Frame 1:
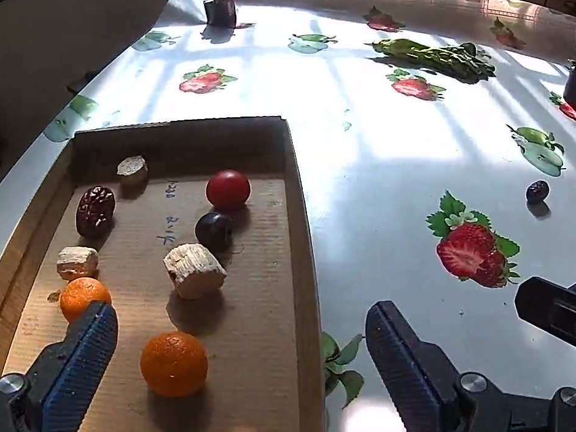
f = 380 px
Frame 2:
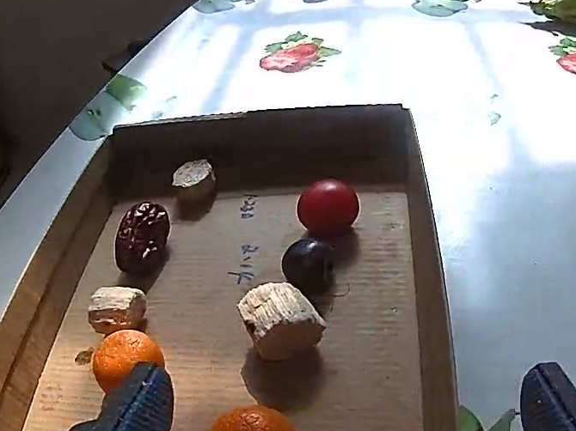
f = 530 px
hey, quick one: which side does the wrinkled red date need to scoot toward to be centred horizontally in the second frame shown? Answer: right
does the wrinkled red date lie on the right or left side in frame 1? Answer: left
